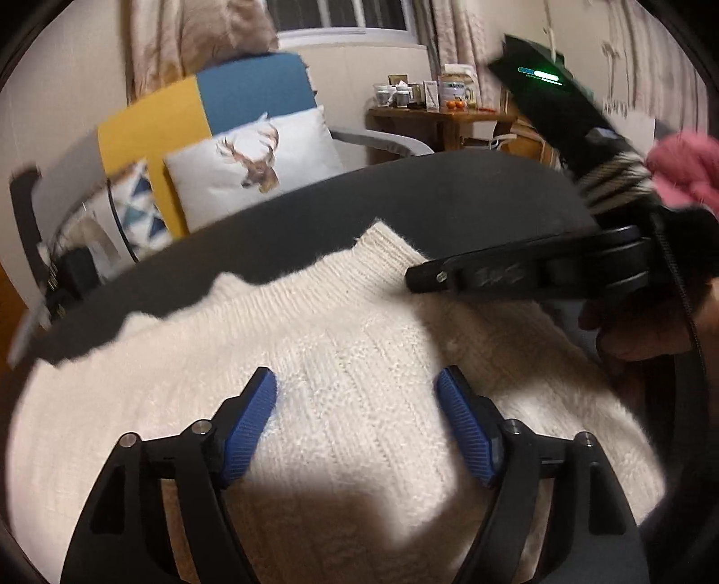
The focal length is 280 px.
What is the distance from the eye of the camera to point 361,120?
113.2cm

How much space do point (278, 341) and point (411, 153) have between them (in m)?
0.579

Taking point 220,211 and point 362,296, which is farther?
point 220,211

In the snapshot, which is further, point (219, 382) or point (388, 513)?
point (219, 382)

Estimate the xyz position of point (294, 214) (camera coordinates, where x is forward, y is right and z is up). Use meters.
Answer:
(0.328, -0.075, 0.106)

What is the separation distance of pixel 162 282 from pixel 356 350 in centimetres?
26.3

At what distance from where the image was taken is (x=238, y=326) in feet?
0.562

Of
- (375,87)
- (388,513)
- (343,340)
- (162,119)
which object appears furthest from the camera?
(375,87)

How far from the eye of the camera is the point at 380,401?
0.382 feet

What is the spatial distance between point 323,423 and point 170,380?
0.105m

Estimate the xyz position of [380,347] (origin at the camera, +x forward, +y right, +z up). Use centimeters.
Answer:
(14.1, 1.3, -2.5)

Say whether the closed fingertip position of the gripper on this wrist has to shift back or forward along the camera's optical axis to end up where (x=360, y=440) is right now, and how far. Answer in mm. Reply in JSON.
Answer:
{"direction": "back", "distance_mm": 27}

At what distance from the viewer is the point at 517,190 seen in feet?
1.046

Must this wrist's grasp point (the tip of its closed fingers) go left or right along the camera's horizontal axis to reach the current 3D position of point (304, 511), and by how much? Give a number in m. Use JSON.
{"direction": "left", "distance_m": 0.019}

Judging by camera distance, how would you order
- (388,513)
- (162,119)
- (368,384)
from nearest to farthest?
(388,513)
(368,384)
(162,119)

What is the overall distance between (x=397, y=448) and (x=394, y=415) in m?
0.015

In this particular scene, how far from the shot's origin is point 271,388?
0.114 m

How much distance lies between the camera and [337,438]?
0.106 meters

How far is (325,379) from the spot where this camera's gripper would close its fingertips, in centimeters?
1.4

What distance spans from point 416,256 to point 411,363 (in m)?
0.091

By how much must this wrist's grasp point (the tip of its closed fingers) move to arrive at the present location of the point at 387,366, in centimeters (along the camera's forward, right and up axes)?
(0.1, 1.6, 0.2)

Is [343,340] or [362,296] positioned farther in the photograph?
[362,296]

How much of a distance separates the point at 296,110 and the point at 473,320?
0.933 m

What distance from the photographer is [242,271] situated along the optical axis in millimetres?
253

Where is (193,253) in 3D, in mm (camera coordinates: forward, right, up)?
(303, -204, 59)

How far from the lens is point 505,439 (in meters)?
0.068

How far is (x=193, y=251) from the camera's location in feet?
1.003
